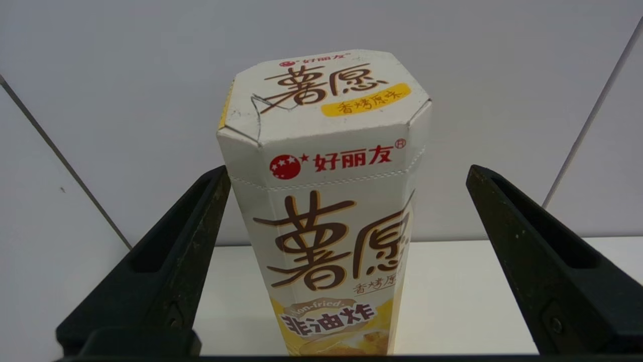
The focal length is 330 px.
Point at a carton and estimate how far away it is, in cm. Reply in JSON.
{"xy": [322, 133], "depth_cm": 8.0}
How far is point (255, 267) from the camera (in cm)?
31.4
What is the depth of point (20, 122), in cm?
24.1
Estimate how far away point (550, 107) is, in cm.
21.5
